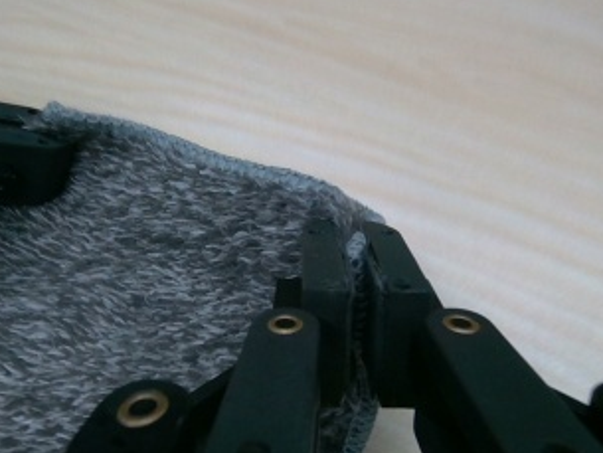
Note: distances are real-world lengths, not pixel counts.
1. How far are the point at x=224, y=117 and the point at x=602, y=26 from each other? Roughly is fine.
Approximately 19 centimetres.
2. Length of the straight line joining the point at x=44, y=430 and the point at x=119, y=244? Roughly is fine.
Somewhere around 5 centimetres.
3. The point at x=184, y=264 further away than the point at x=44, y=430? Write 1 for yes and 0 for no.
1
4. Quick one: depth of the point at x=602, y=26? Roughly is fine.
About 21 centimetres.
5. Let me know the depth of the point at x=224, y=117. Roughly is fine.
Roughly 18 centimetres.
6. Camera distance of the point at x=119, y=244? Roughly is fine.
Roughly 13 centimetres from the viewpoint.
7. distance the point at x=184, y=264 and the point at x=186, y=115
Roughly is fine.
9 centimetres or so.
